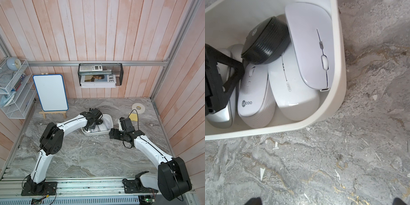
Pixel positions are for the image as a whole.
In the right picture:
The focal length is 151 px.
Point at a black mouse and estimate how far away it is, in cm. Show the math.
Pixel: (267, 42)
Endpoints: (250, 62), (282, 22)
Apparent size = √((282 − 250)² + (62 − 22)²) = 51 px
Real size ≈ 6.1 cm
Distance from the camera = focal length × real size / apparent size = 151 × 6.1 / 51 = 18.1 cm
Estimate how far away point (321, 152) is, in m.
0.201
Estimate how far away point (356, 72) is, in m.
0.187
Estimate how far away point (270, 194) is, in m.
0.230
